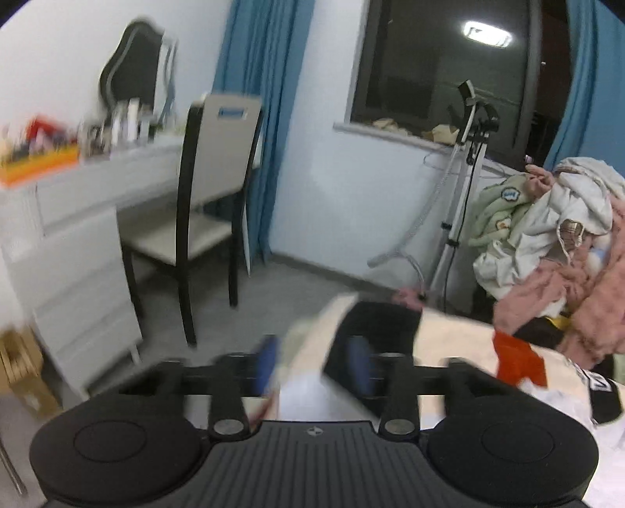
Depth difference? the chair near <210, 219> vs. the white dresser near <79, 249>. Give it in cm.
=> 54.9
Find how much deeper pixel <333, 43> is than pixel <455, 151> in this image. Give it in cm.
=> 19.5
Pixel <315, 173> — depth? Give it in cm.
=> 147.9
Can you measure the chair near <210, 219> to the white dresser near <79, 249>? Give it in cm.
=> 61.0
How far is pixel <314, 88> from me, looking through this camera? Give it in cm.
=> 129.8
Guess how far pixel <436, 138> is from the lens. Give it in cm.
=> 119.5
